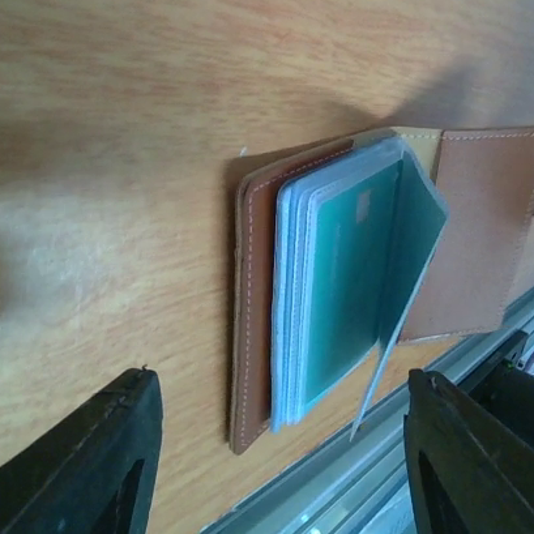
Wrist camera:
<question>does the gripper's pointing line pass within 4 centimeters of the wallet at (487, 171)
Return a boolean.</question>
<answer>false</answer>
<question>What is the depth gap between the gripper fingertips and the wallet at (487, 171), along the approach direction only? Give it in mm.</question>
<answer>120 millimeters from the fingertips.</answer>
